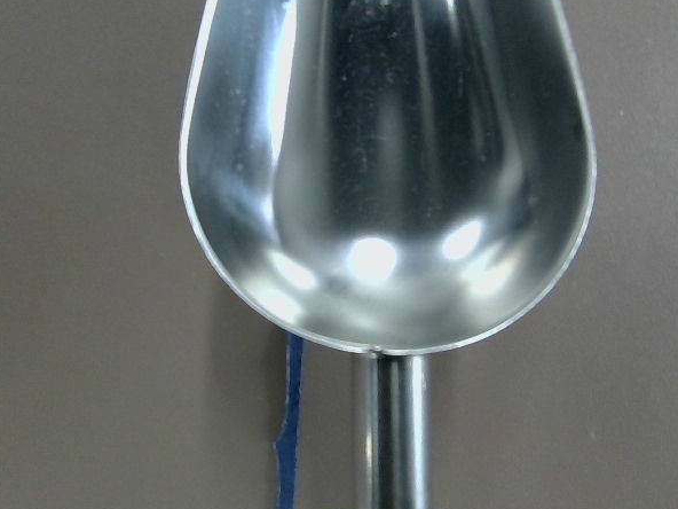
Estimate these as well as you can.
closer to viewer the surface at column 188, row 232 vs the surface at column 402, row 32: the surface at column 402, row 32
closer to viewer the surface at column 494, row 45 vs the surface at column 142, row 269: the surface at column 494, row 45
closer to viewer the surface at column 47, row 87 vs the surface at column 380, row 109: the surface at column 380, row 109
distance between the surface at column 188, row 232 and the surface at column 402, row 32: 4.8 inches
